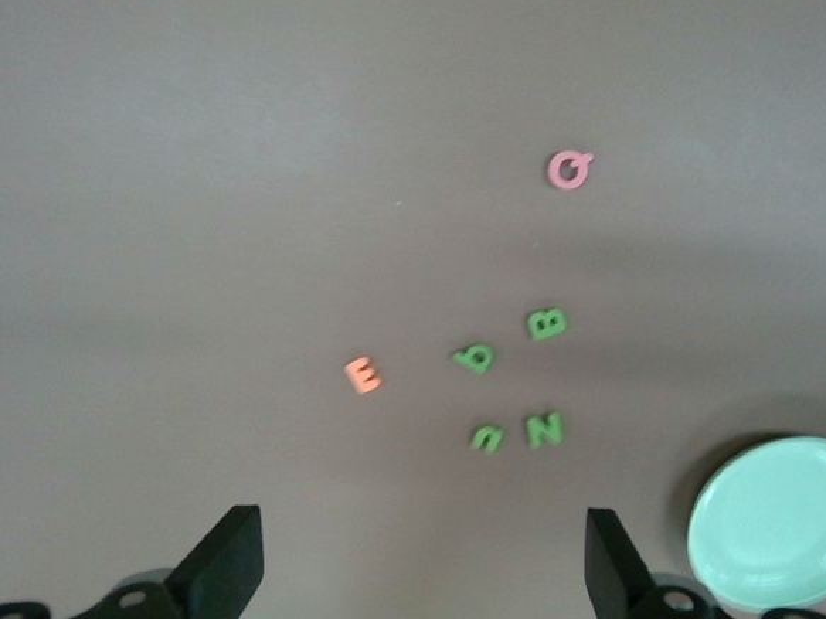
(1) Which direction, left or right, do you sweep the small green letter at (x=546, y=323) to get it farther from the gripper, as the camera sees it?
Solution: right
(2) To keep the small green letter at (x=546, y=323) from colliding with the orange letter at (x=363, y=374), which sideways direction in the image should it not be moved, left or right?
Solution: left
